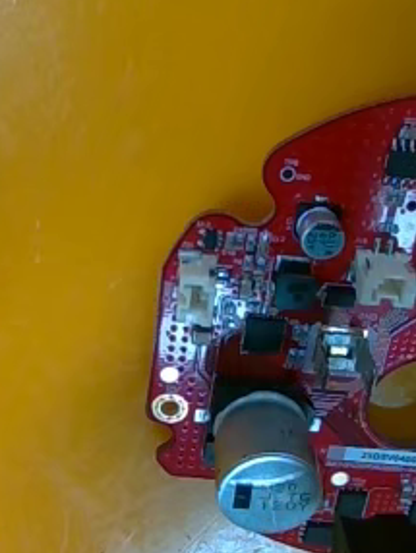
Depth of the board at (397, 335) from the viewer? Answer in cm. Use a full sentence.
Looking through the camera, the board at (397, 335) is about 12.5cm away.
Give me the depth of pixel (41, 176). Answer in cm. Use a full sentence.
Pixel (41, 176) has a depth from the camera of 12.2cm.
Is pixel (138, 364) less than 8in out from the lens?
Yes
